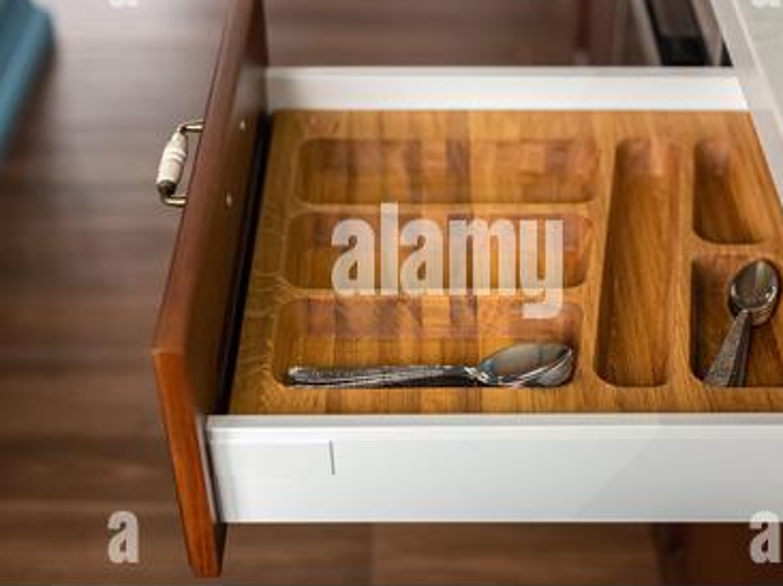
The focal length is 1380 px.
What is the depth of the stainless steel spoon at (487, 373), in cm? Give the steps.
Edge pixels: (289, 369), (574, 367)
Actual size across the view ≈ 24.1 cm
Apparent size = √((574 − 289)² + (369 − 367)²) = 285 px
Depth = focal length × actual size / apparent size = 1380 × 24.1 / 285 = 116.7 cm
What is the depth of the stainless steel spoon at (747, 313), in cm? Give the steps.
Edge pixels: (762, 259), (726, 387)
Actual size across the view ≈ 11.6 cm
Apparent size = √((762 − 726)² + (387 − 259)²) = 133 px
Depth = focal length × actual size / apparent size = 1380 × 11.6 / 133 = 120.4 cm
